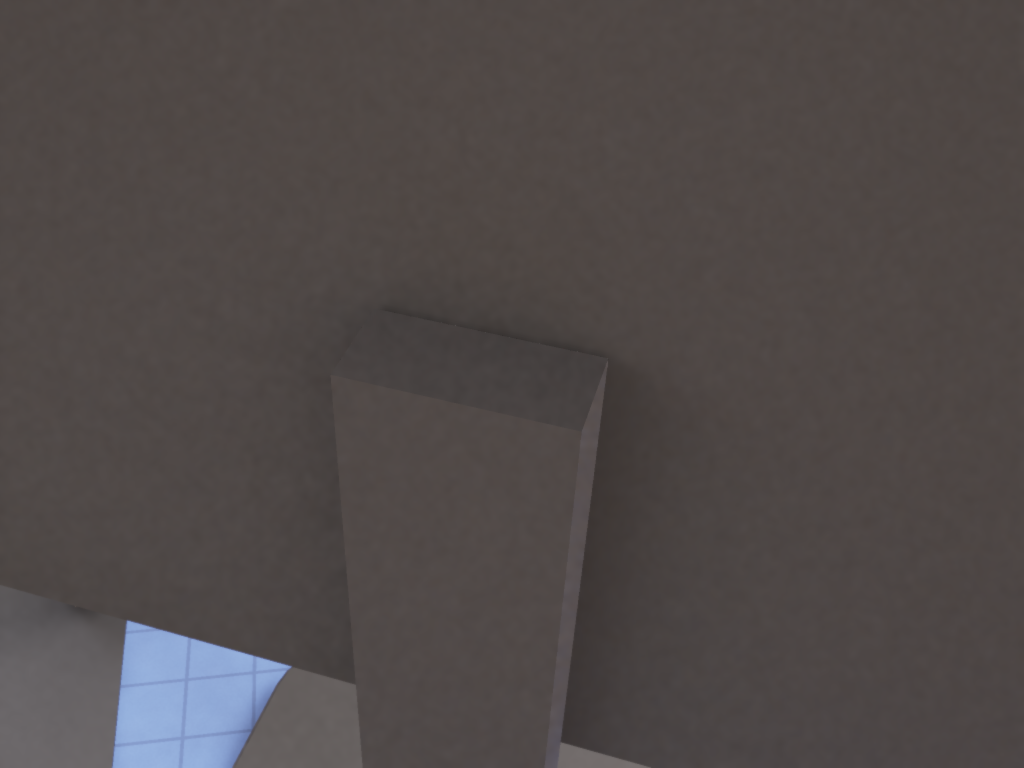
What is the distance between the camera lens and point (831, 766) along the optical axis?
31.9 centimetres

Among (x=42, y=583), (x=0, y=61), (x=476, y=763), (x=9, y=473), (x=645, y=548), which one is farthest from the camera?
(x=42, y=583)

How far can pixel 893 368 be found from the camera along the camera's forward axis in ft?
0.758

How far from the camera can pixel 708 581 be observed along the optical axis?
0.286 meters

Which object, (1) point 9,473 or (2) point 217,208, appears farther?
(1) point 9,473

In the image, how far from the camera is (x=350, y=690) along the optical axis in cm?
49.5

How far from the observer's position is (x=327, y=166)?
240 mm

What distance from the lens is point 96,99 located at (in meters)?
0.246

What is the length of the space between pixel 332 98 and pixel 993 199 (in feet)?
0.420

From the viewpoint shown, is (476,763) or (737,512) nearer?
(737,512)

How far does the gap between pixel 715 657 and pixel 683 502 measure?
57mm

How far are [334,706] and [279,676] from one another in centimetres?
3.7

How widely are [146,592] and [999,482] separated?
10.12 inches

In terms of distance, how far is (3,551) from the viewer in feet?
1.223

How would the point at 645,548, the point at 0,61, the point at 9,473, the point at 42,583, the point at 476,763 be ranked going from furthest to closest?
the point at 42,583, the point at 9,473, the point at 476,763, the point at 645,548, the point at 0,61

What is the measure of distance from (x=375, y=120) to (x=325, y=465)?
0.105 metres

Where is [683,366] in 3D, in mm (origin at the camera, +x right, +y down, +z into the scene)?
(37, -4, 246)

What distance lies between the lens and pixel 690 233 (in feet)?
0.738

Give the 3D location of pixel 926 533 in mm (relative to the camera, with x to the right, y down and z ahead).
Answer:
(94, 34, 256)

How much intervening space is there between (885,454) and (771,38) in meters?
0.097

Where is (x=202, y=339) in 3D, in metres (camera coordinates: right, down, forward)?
(-0.078, -0.011, 0.283)

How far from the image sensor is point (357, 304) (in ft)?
0.858
